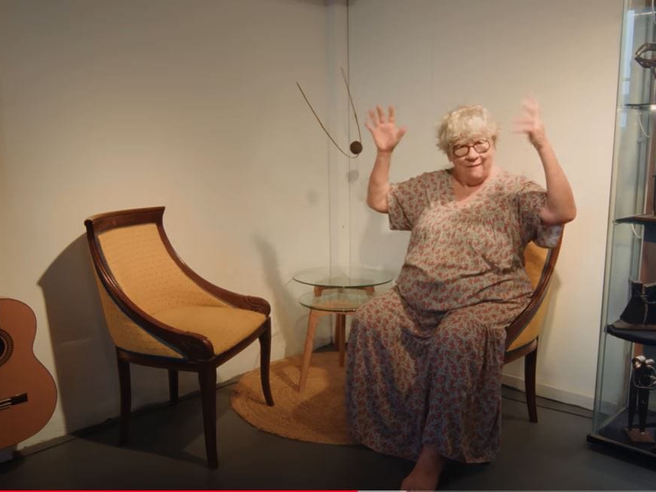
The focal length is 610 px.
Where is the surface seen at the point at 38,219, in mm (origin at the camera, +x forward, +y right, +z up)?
(2405, -1136, 103)

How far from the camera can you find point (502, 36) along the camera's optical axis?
2800 millimetres

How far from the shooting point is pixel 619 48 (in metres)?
2.39

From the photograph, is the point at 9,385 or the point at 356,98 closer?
the point at 9,385

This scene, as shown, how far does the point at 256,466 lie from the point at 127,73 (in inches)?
67.6

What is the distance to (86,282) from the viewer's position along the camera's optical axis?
8.46 ft

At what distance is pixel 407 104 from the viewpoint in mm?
3238

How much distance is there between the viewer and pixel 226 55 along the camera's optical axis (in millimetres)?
2979

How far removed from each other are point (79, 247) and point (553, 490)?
2049mm

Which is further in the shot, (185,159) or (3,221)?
(185,159)

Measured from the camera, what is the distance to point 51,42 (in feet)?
7.82

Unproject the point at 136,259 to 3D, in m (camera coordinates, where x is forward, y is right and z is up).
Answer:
(2.55, -0.80, -0.06)

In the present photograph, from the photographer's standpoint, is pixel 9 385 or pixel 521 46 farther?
pixel 521 46

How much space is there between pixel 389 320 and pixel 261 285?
117cm

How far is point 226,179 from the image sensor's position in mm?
3044

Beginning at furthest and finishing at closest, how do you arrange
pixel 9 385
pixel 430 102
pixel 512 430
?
1. pixel 430 102
2. pixel 512 430
3. pixel 9 385

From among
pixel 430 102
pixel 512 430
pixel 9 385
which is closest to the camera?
pixel 9 385

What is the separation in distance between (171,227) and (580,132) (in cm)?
188

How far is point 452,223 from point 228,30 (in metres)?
1.51

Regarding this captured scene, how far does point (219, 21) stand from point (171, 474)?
205 centimetres

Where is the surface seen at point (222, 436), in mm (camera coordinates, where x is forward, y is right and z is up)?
(2524, -439, -793)

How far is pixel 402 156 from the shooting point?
330cm

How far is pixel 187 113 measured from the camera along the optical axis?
9.36ft
